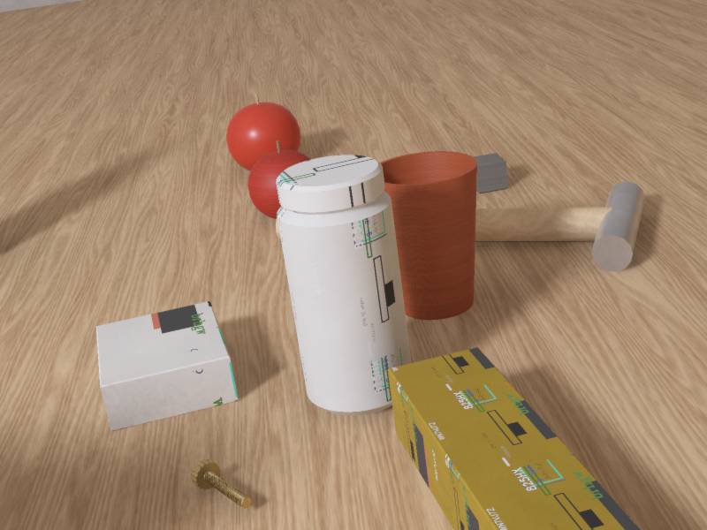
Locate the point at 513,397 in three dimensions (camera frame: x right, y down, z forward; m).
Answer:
(0.075, 0.062, 0.483)

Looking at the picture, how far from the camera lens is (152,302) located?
2.468 ft

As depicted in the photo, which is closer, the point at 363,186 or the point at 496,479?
the point at 496,479

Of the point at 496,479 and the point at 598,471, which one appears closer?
the point at 496,479

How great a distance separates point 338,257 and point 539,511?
6.96 inches

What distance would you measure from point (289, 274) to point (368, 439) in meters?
0.096

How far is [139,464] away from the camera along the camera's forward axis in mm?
548

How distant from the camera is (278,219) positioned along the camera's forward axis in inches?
21.16

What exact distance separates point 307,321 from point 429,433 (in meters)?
0.109

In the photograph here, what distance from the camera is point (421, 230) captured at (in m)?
0.633

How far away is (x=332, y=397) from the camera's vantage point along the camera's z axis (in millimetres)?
557

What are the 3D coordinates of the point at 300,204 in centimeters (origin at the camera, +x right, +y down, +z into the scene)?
(-2.7, -3.0, 52.0)

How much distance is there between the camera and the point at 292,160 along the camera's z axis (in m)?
0.858

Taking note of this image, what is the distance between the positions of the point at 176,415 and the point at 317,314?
0.114 m

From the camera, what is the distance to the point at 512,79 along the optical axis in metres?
1.256

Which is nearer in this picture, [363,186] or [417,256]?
[363,186]

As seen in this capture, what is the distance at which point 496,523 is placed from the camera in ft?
1.304

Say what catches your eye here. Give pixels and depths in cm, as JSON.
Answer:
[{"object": "box", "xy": [163, 366], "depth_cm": 58.5}, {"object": "bolt", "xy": [212, 479], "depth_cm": 50.8}]
